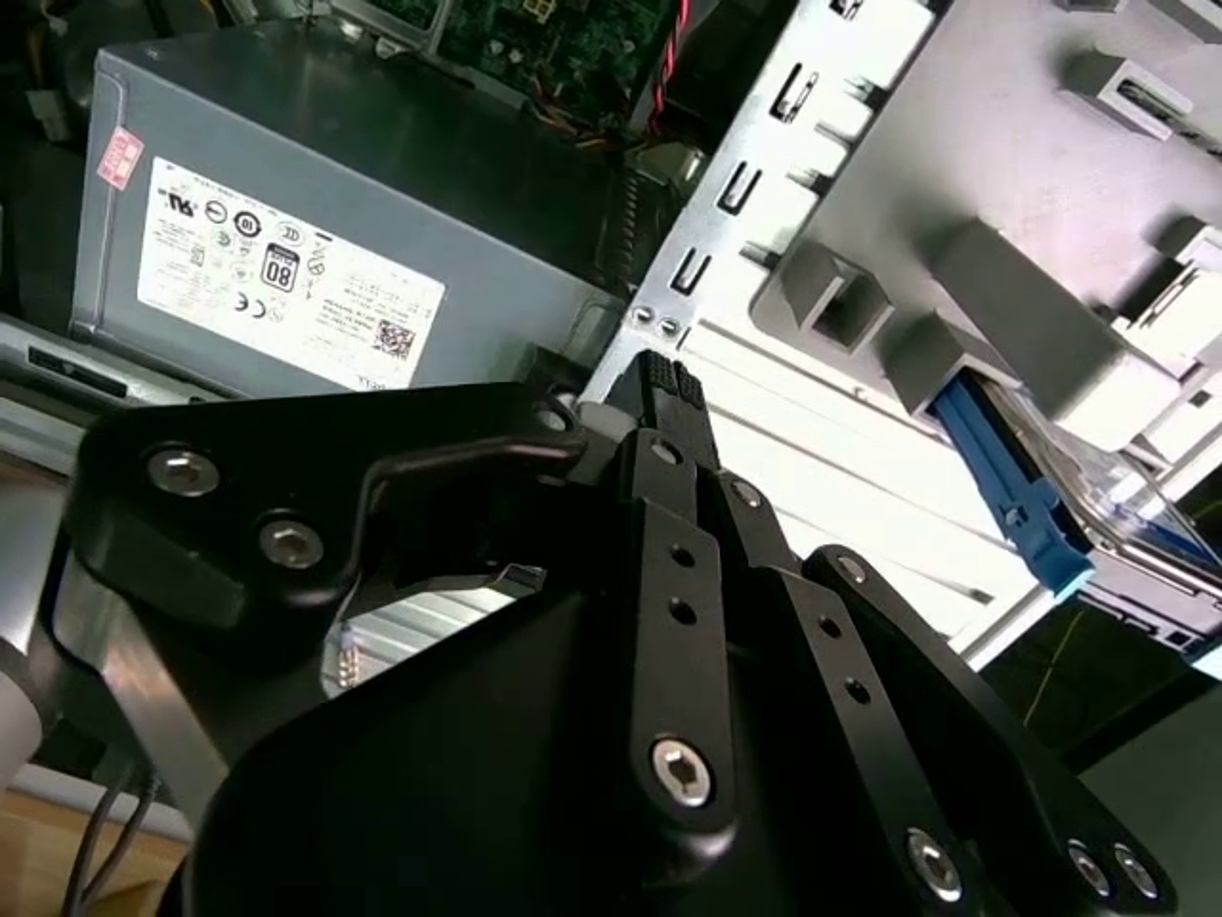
From end to end, how long is the white printed label located at (231, 266) (m)? Return JSON.
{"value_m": 0.077}

What's the camera's distance to the white printed label located at (231, 266) (m)? Return JSON.
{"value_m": 0.202}

